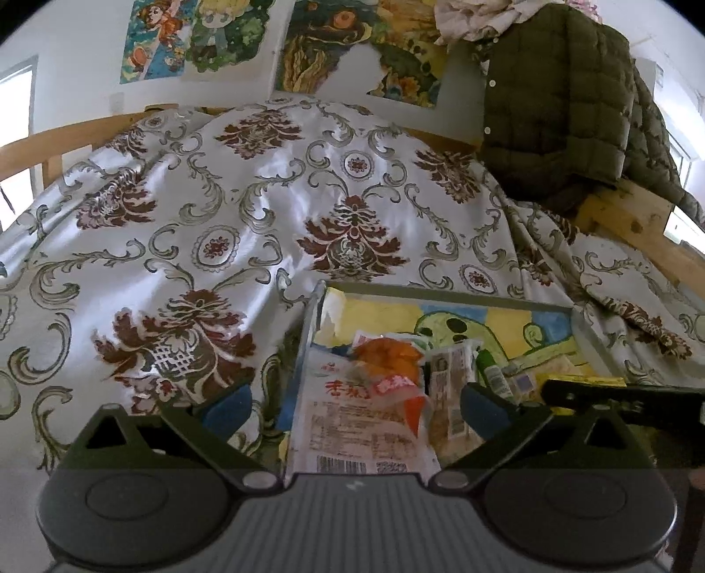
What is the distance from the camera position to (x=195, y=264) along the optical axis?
0.37 metres

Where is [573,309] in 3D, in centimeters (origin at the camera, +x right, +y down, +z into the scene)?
(30.2, 0.4, 38.6)

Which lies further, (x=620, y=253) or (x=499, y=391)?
(x=620, y=253)

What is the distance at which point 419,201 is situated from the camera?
1.837 feet

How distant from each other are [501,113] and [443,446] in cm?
82.7

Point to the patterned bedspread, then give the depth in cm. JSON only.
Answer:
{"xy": [247, 220], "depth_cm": 42.8}

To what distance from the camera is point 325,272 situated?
17.61 inches

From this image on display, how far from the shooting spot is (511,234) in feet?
1.95

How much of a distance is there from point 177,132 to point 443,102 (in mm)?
828

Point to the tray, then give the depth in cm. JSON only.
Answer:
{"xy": [445, 294], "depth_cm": 38.6}

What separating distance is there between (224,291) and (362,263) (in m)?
0.21

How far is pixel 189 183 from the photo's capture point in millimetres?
438

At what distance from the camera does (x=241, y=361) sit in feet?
0.90

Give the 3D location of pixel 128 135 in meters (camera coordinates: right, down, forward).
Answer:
(-0.490, -0.364, 0.501)

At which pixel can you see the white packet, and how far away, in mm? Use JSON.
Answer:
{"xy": [352, 423], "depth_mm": 213}

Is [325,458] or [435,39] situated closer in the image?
[325,458]

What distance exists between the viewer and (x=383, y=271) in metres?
0.47

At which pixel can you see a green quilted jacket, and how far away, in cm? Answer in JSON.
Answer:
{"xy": [563, 97], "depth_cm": 53.1}

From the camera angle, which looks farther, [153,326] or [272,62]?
[272,62]

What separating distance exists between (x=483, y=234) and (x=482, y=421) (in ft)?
1.71

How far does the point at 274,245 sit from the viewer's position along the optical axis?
0.43 metres

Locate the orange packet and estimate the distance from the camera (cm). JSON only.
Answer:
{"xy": [388, 357], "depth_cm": 25.4}
